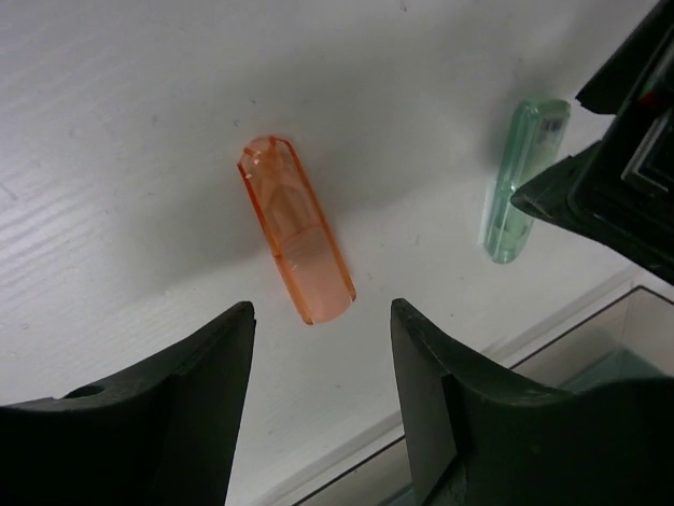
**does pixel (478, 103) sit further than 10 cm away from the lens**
yes

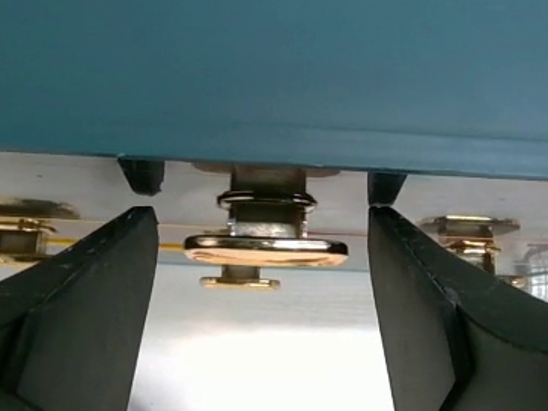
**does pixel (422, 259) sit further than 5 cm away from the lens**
yes

